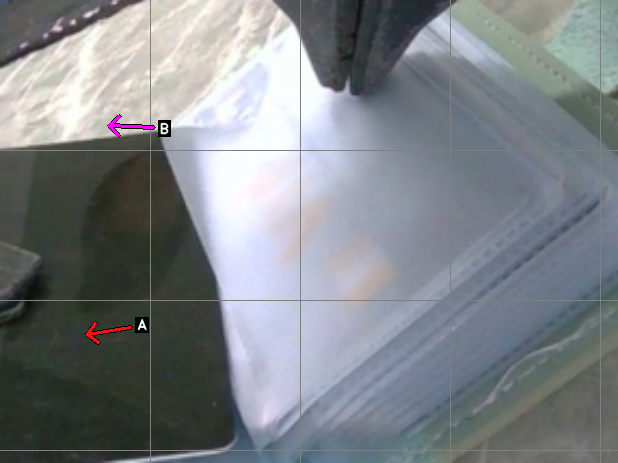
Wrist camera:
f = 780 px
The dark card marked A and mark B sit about 5.1 inches from each other.
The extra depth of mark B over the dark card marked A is 4.6 inches.
